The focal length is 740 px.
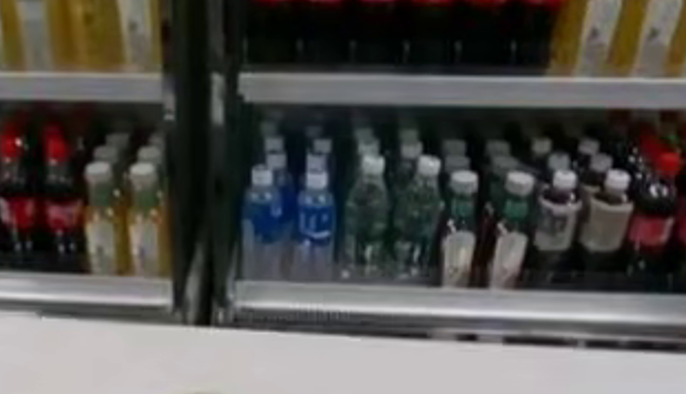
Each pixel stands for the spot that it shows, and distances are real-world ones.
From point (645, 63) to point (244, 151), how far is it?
0.582 m

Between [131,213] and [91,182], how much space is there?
0.078 meters

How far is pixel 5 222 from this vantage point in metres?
1.110

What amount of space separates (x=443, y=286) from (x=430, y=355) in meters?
0.805

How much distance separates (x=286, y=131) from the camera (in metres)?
1.297

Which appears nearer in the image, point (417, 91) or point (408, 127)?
point (417, 91)

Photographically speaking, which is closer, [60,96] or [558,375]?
[558,375]

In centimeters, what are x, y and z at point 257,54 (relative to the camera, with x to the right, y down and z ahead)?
(-12.3, -19.9, 104.7)

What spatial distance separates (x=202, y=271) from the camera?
3.627 feet

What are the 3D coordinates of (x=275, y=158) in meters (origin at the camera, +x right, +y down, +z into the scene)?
(-0.109, -0.059, 1.159)

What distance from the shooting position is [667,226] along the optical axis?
1.151 meters

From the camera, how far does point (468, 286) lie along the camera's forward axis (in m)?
1.186

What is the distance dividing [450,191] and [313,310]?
0.271m

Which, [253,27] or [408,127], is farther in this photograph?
[408,127]

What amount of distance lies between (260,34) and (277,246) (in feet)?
1.042

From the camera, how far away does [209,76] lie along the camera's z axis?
3.135ft

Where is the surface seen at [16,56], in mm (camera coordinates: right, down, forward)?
(-473, -206, 1028)

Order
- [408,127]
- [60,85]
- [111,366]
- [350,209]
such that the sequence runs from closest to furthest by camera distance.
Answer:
1. [111,366]
2. [60,85]
3. [350,209]
4. [408,127]

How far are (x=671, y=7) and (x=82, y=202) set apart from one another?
869mm

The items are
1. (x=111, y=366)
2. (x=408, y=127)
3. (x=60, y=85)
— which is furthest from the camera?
(x=408, y=127)

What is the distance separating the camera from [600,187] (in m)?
1.157

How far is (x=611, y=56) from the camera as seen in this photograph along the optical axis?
108.5 centimetres

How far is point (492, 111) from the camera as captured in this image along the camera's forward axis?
133.4cm
